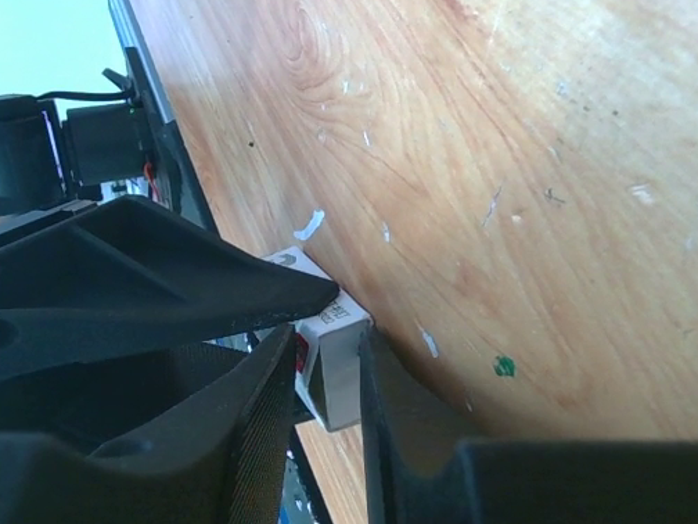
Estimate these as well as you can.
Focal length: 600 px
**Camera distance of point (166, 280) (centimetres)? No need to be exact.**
16cm

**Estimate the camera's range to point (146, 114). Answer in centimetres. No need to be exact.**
48cm

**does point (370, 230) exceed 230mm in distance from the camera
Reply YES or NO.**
NO

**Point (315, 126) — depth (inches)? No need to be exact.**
6in

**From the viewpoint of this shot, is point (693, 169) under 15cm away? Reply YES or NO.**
YES

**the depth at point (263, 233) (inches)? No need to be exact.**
9in

